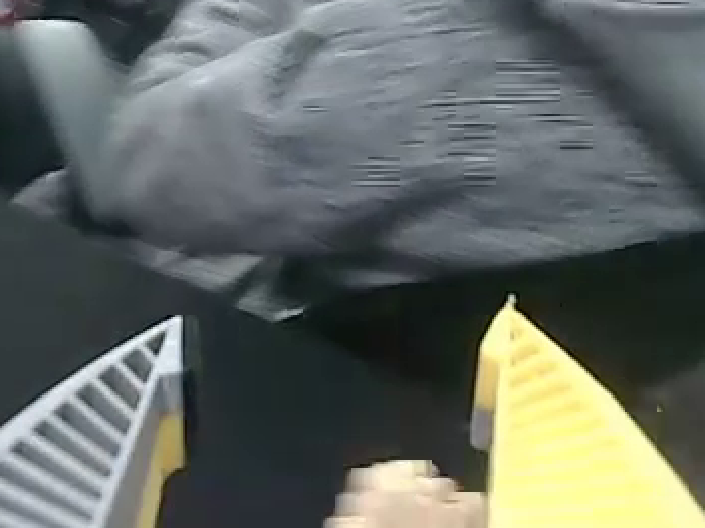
- depth to point (211, 492) (centimeters): 41.0
- sensor-to-point (137, 280) distance (centimeters): 48.3
- point (390, 422) → point (306, 77) length (centimeters): 18.5
- foreground pick, point (561, 29) vs point (390, 422): point (561, 29)
- distance camera to point (388, 169) (centimeters): 43.7
- distance from camera to point (147, 316) (centimeters): 46.8
- viewer distance to point (306, 77) (centimeters): 44.6
